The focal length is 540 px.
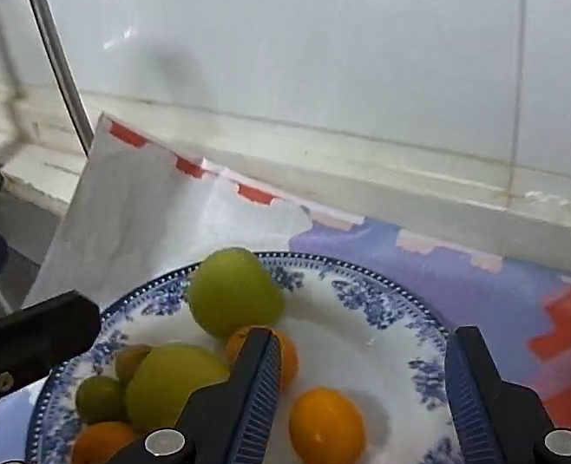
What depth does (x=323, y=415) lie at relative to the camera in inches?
8.28

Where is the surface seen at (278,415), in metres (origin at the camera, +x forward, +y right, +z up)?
(0.242, -0.005, -0.087)

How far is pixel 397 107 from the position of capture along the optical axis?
27.9 centimetres

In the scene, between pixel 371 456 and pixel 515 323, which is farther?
pixel 515 323

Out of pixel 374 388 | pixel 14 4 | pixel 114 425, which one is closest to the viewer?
pixel 114 425

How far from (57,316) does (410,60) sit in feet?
0.678

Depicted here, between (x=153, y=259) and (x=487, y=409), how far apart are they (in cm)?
27.7

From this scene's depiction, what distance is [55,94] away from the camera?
475mm

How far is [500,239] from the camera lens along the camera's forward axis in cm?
27.5

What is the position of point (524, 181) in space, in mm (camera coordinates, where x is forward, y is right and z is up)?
(262, 126, 26)

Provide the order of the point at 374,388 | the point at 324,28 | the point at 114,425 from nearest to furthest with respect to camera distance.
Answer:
the point at 114,425, the point at 374,388, the point at 324,28

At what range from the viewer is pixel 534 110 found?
0.233 meters

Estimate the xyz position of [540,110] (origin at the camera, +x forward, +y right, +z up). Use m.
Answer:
(0.232, 0.122, 0.058)

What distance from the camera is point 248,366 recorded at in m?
0.102

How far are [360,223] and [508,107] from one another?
11.5 centimetres

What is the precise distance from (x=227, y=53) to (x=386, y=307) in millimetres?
183

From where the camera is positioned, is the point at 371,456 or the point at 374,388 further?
the point at 374,388

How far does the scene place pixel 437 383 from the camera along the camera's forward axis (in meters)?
0.231

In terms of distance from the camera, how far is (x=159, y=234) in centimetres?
33.5

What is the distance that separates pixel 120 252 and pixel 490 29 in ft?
0.805

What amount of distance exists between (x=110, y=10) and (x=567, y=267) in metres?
0.354

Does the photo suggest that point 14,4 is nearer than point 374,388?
No

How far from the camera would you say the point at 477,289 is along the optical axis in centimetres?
27.2
